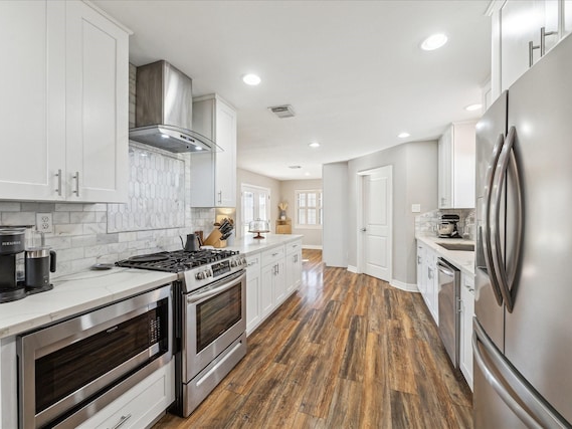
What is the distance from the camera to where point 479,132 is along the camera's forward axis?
4.54 ft

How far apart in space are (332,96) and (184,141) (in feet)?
5.01

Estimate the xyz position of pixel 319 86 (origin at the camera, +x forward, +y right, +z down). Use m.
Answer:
(2.50, 0.31, -1.19)

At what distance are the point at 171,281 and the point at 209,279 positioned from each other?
0.98 feet

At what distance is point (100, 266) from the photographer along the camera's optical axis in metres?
1.77

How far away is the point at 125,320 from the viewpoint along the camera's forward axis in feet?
4.41

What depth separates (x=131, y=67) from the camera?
6.99ft

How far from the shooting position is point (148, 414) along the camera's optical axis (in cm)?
148

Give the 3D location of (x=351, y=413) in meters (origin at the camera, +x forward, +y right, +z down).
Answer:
(1.72, 0.42, 1.27)

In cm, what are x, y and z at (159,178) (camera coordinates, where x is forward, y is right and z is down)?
(240, -114, -32)

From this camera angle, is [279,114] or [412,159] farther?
[412,159]

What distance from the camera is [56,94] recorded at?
4.42 feet

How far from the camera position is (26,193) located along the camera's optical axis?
123 centimetres

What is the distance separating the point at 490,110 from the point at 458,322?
1.56 metres

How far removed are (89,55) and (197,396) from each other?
85.1 inches

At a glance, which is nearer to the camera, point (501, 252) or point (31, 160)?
point (501, 252)

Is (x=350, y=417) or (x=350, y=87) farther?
(x=350, y=87)

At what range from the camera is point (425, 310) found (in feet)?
11.6

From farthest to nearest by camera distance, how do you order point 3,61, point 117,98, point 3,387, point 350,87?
point 350,87
point 117,98
point 3,61
point 3,387

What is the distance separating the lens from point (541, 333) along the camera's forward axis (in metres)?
0.80

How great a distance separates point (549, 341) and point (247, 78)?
8.07 ft

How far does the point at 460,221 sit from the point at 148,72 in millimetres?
4356

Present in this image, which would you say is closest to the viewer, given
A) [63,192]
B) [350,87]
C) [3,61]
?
[3,61]
